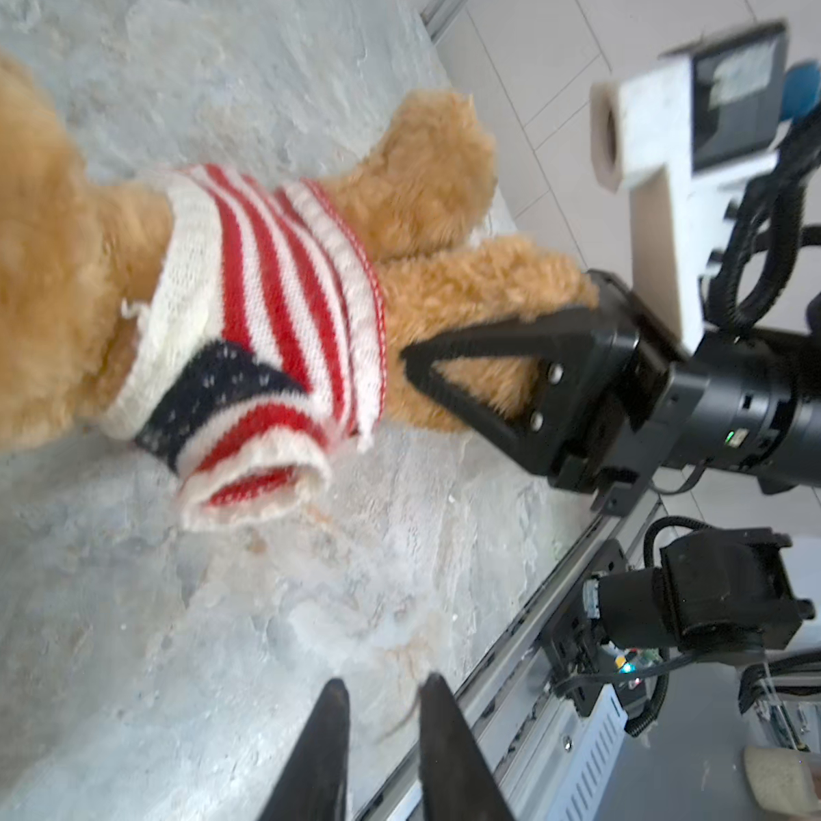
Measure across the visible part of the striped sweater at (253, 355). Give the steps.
Physical size ≈ 14.3 cm
Edge pixels: (217, 528), (289, 184)
Apparent size = √((289 - 217)² + (528 - 184)²) = 351 px
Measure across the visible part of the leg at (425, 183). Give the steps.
Physical size ≈ 5.7 cm
Edge pixels: (381, 138), (471, 230)
Apparent size = √((471 - 381)² + (230 - 138)²) = 129 px
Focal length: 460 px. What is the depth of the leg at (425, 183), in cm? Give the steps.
Depth = focal length × physical size / apparent size = 460 × 5.7 / 129 = 20.3 cm
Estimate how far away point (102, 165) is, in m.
0.254
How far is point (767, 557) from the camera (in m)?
0.330
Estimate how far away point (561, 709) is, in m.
0.356
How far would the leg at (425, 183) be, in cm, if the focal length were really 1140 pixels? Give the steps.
Depth = focal length × physical size / apparent size = 1140 × 5.7 / 129 = 50.4 cm
